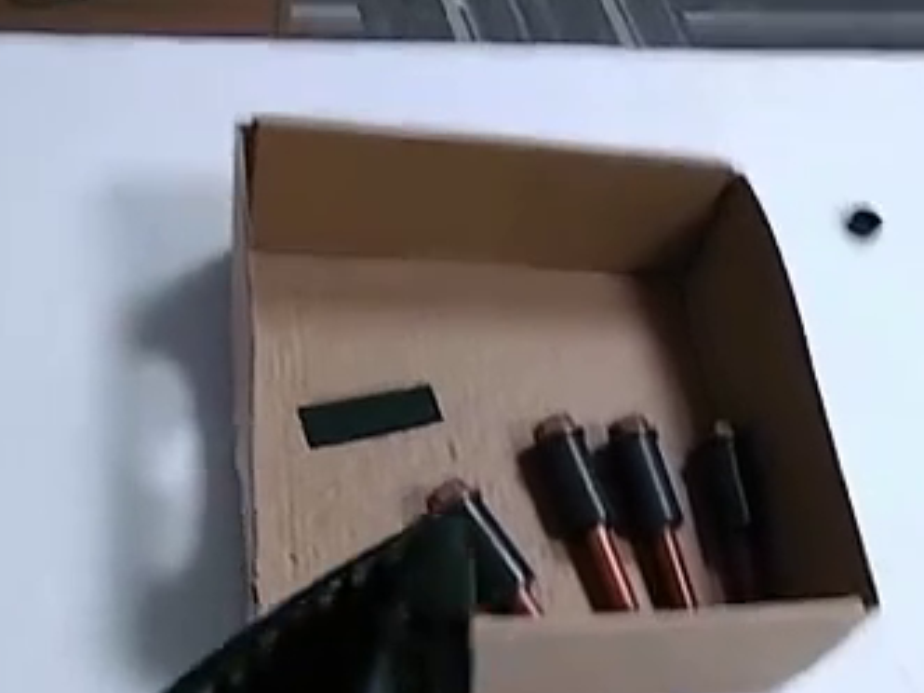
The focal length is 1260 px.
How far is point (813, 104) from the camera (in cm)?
65.7
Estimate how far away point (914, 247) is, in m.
0.613
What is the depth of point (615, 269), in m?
0.539
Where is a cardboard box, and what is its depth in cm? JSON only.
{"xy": [484, 185], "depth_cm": 48.7}
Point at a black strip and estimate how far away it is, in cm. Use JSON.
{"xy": [372, 417], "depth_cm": 46.6}
